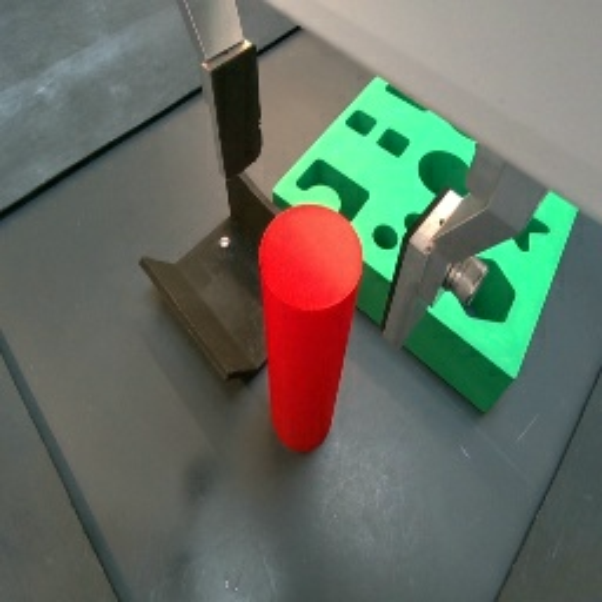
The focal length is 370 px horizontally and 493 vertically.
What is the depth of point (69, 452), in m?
0.281
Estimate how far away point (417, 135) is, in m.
0.377
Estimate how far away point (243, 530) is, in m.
0.260
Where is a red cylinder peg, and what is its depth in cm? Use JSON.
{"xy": [306, 325], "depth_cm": 17.2}
